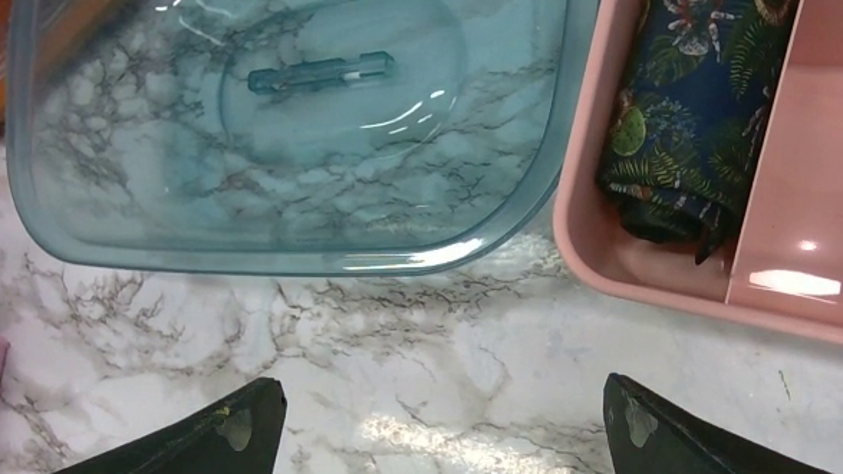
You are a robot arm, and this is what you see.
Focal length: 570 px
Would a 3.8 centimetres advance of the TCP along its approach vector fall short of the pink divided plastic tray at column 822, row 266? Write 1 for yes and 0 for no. 1
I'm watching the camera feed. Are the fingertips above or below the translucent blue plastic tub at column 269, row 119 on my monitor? In the image, the fingertips are below the translucent blue plastic tub at column 269, row 119.
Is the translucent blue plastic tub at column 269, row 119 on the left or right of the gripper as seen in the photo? Should be left.
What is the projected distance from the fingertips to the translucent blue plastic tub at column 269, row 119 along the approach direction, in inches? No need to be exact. 10 inches along the approach axis.
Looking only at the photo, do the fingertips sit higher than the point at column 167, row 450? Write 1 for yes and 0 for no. 1.
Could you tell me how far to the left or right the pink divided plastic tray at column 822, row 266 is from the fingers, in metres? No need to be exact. Around 0.16 metres right.
